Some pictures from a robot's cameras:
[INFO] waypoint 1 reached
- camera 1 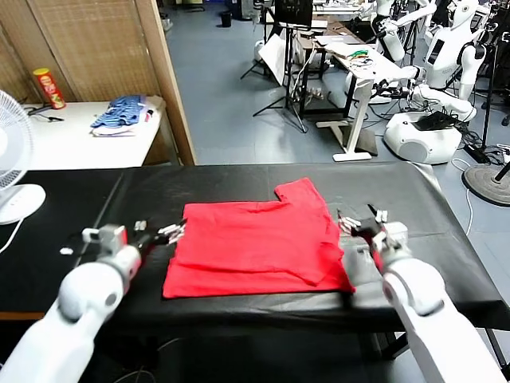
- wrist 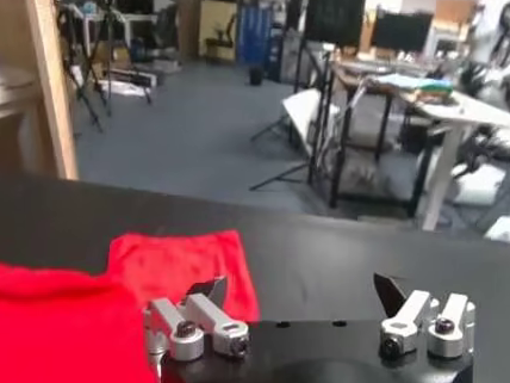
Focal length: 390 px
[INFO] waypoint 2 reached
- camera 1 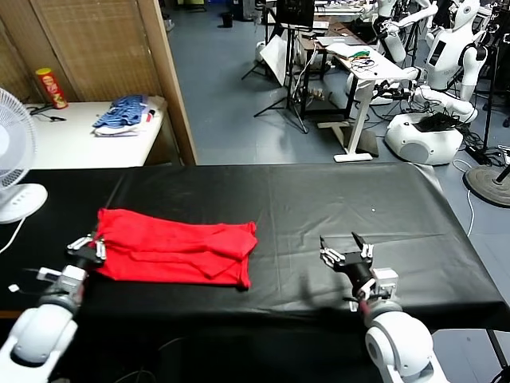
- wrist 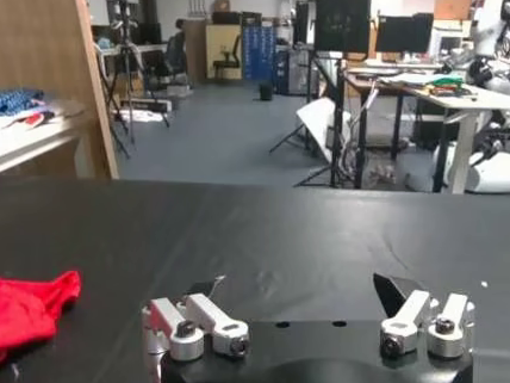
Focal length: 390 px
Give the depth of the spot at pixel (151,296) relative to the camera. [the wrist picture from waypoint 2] 40.6 centimeters
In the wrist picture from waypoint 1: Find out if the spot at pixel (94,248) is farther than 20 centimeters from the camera yep
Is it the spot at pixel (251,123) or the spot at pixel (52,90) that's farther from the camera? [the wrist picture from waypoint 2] the spot at pixel (251,123)
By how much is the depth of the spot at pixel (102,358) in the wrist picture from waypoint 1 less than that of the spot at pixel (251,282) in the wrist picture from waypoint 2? 10.9 centimeters
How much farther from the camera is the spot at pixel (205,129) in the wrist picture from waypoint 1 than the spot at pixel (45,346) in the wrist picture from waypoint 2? 328.0 centimeters
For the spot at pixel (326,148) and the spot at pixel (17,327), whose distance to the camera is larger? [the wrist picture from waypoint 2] the spot at pixel (326,148)
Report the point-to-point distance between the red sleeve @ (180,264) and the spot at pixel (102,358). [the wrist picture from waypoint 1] 12.7 centimeters
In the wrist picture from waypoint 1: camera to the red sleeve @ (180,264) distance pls 42.1 centimeters
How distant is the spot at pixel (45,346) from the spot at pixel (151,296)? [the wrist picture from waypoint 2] 9.9 centimeters
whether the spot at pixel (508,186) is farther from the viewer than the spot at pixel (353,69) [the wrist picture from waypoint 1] yep
